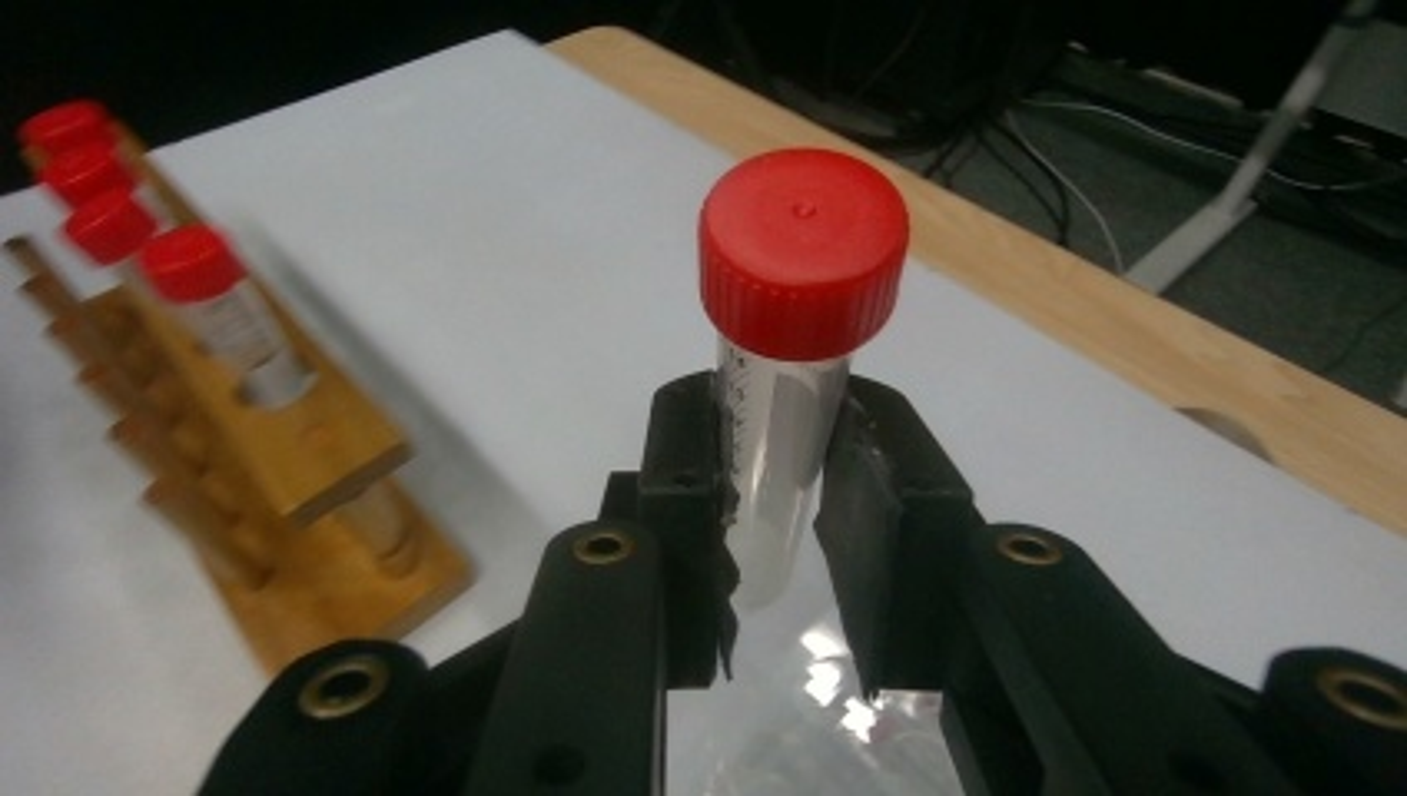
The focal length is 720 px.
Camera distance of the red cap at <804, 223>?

Around 5.6 centimetres

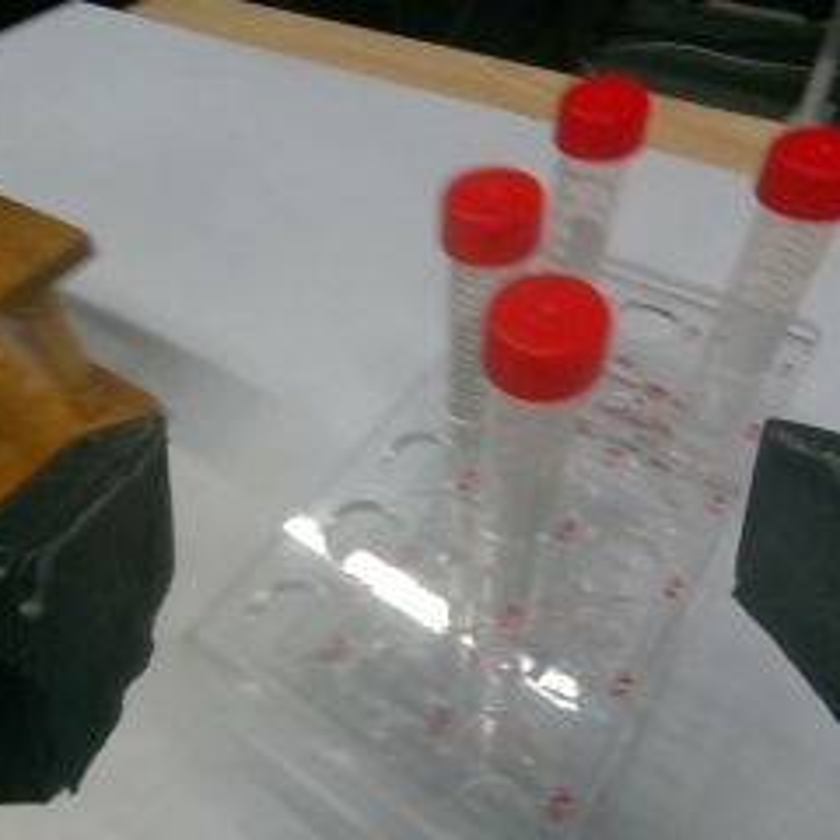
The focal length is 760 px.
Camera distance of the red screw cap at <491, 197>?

Around 14.6 centimetres

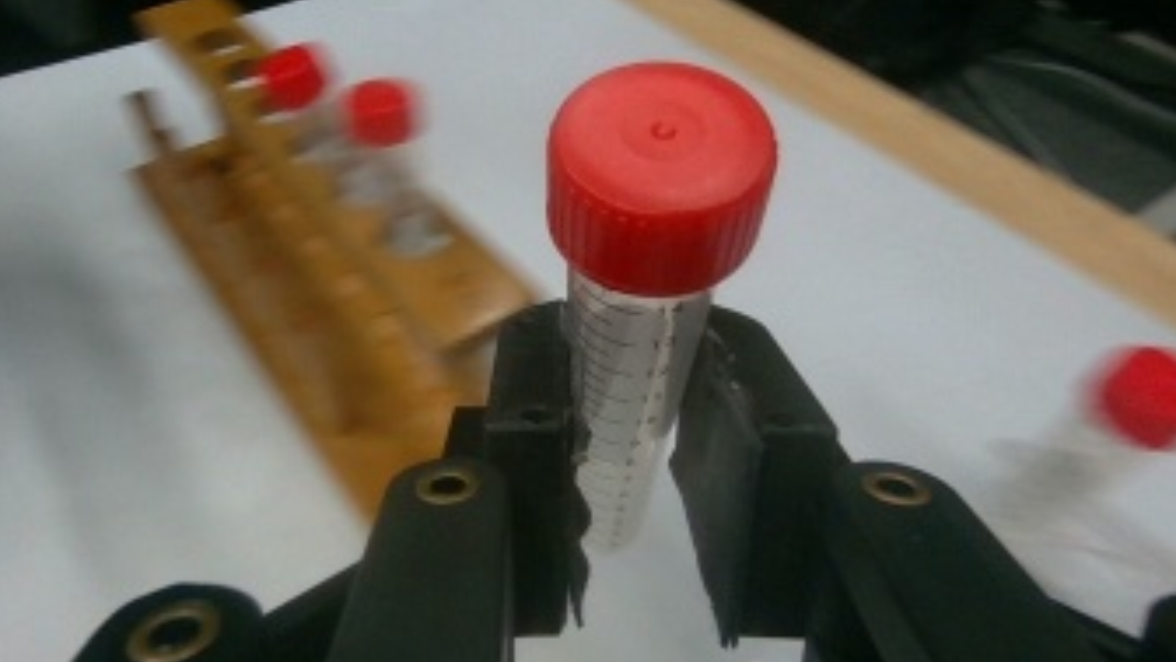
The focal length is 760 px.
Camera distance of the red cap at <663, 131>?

Around 5.6 centimetres

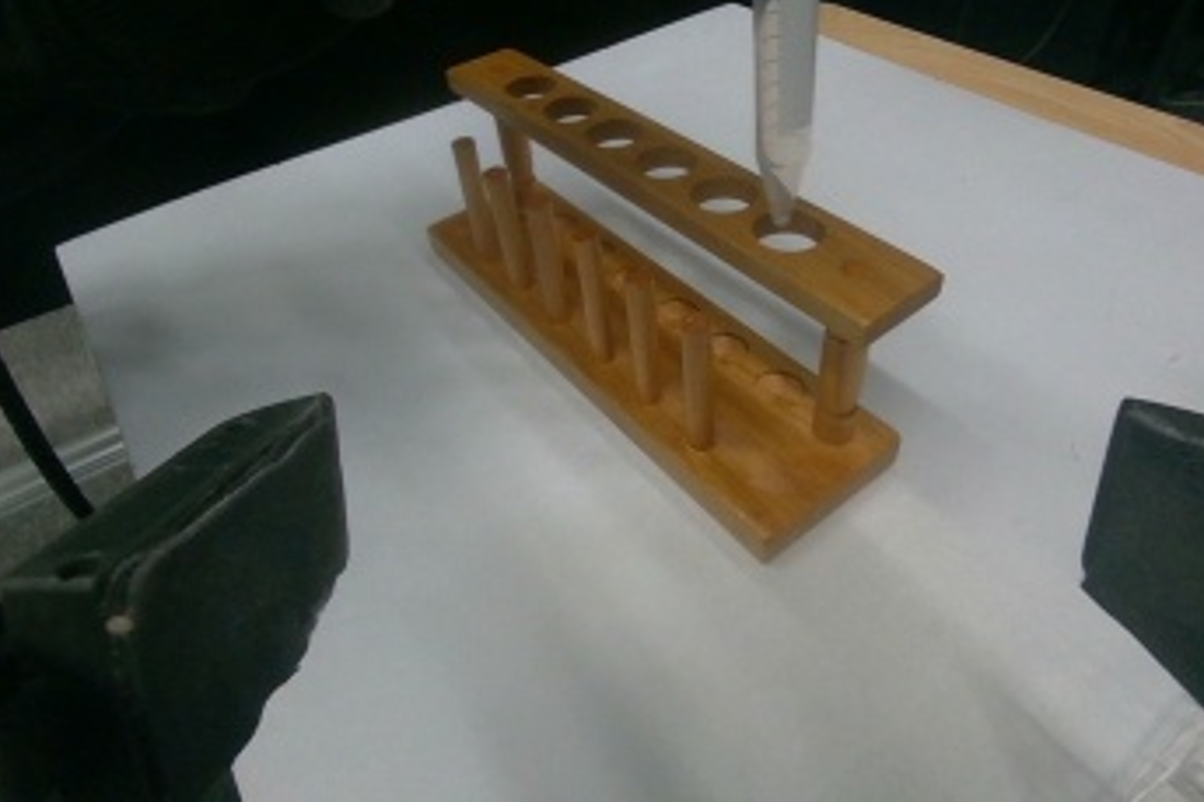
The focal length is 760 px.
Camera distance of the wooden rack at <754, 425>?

Around 27.7 centimetres

